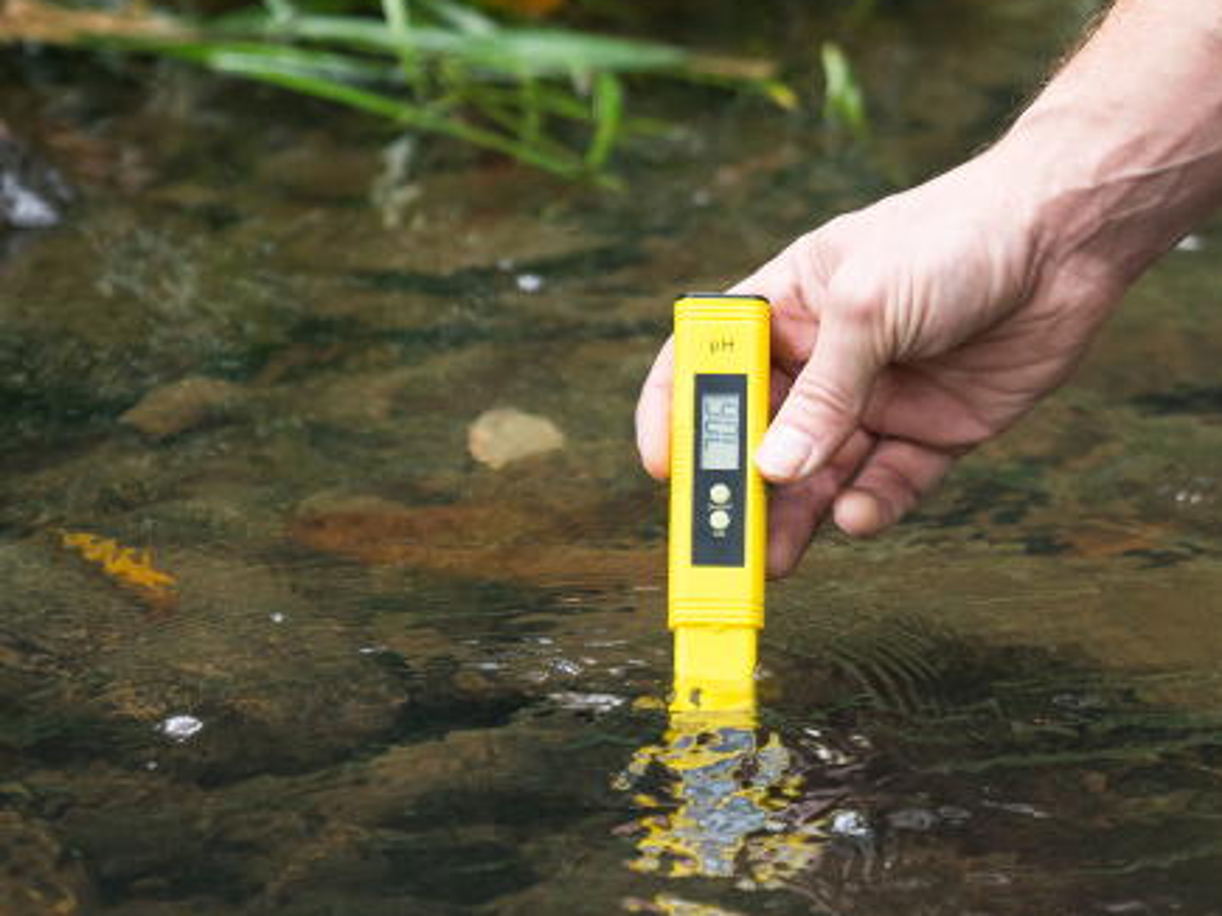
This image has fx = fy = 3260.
the yellow plastic casing z distance from camera: 105.1 cm
the yellow plastic casing width estimate: 2.9 cm
